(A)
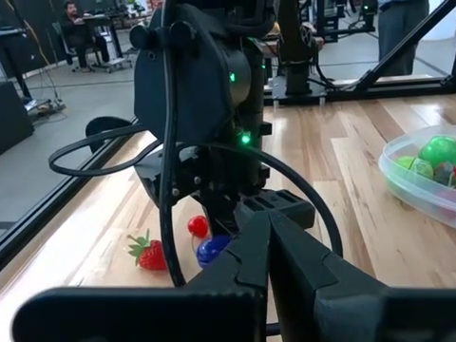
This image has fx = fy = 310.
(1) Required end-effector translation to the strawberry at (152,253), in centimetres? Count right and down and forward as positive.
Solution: (-10.6, 13.0, 17.2)
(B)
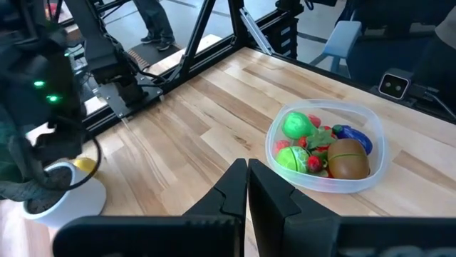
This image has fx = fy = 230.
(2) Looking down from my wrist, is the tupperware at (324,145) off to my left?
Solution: No.
